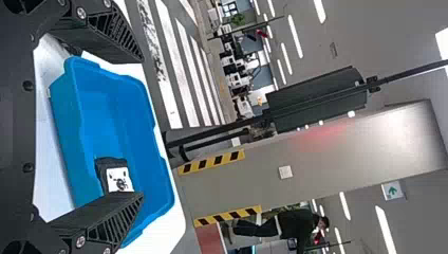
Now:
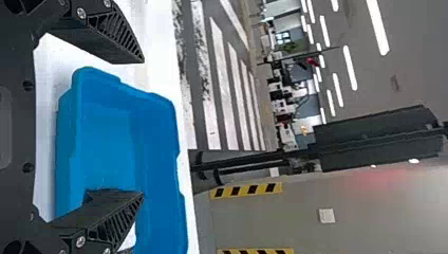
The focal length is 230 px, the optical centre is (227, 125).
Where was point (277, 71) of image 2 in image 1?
[228, 45]
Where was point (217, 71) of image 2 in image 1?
[168, 49]
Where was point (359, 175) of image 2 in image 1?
[309, 132]
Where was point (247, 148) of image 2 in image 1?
[208, 124]
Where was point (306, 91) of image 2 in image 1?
[258, 62]
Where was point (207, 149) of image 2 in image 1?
[170, 129]
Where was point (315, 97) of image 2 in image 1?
[267, 68]
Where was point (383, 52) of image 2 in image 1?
[321, 20]
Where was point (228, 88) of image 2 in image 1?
[182, 66]
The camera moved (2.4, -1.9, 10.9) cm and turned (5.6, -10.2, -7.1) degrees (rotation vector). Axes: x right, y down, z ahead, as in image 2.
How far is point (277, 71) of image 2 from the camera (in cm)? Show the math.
Same point in image 1: (228, 45)
Lens distortion: small
Without the rotation = (228, 45) rotated by (-5.6, 10.2, 7.1) degrees = (277, 71)
Parallax in x = 277 − 277 = 0 px, too small to triangulate
Depth ≈ 843.2 cm
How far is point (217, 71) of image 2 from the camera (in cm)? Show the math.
Same point in image 1: (168, 49)
Lens distortion: small
Without the rotation = (168, 49) rotated by (-5.6, 10.2, 7.1) degrees = (219, 71)
Parallax in x = 219 − 217 = 2 px, too small to triangulate
Depth ≈ 358.1 cm
